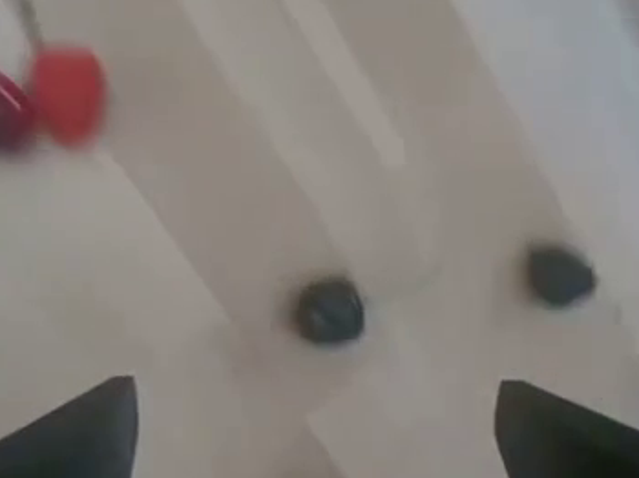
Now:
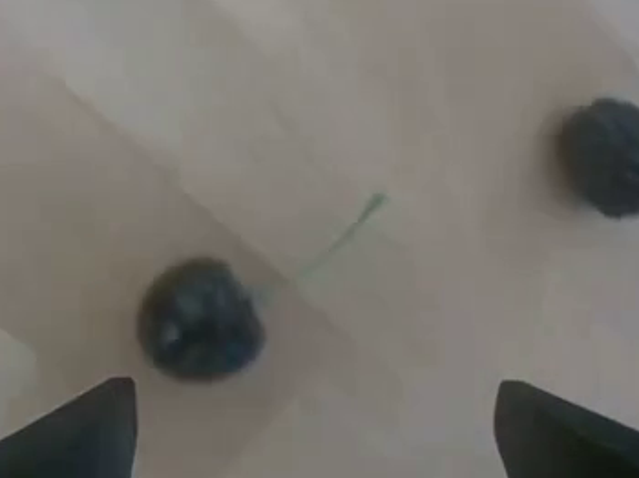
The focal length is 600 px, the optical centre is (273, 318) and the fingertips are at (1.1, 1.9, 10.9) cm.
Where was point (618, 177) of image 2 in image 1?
[557, 288]
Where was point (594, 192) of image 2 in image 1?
[544, 293]
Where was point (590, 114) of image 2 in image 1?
[546, 253]
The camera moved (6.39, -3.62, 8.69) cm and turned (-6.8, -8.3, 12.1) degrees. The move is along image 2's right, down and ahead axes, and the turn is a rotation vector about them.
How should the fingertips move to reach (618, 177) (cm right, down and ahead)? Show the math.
Match in image 1: (557, 288)
Lens distortion: small
Without the rotation = (557, 288) rotated by (6.8, 8.3, -12.1) degrees = (656, 135)
Shift in y = 135 - 177 = -42 px
Pixels from centre = 135 - 318 = -183 px
Depth = (focal length * move down - pixels from centre * move ahead) / shift = (600 * (-3.62) - (-183) * 8.69) / (-42) = (-2172 - (-1590.27)) / (-42) = -581.73 / (-42) = 13.9 cm
Right of the camera = (x - centre x) * depth / focal length = (618 - 273) * 13.9 / 600 = 8.0 cm
Down from the camera = (y - centre y) * depth / focal length = (177 - 318) * 13.9 / 600 = -3.3 cm
Offset = (right, down, depth) - fingertips = (8.0, -3.3, 13.9) - (1.1, 1.9, 10.9) = (6.9, -5.2, 3.0) cm
If I closed now, would that point be between the fingertips? no
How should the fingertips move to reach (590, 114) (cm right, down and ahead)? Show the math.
Match in image 1: (546, 253)
Lens distortion: small
Without the rotation = (546, 253) rotated by (6.8, 8.3, -12.1) degrees = (637, 99)
Shift in x = 637 - 590 = 47 px
Pixels from centre = 637 - 273 = 364 px
Depth = (focal length * move right - pixels from centre * move ahead) / shift = (600 * 6.39 - 364 * 8.69) / 47 = (3834 - 3163.16) / 47 = 670.84 / 47 = 14.3 cm
Right of the camera = (x - centre x) * depth / focal length = (590 - 273) * 14.3 / 600 = 7.6 cm
Down from the camera = (y - centre y) * depth / focal length = (114 - 318) * 14.3 / 600 = -4.9 cm
Offset = (right, down, depth) - fingertips = (7.6, -4.9, 14.3) - (1.1, 1.9, 10.9) = (6.5, -6.8, 3.4) cm
If I closed now, would that point be between the fingertips? no
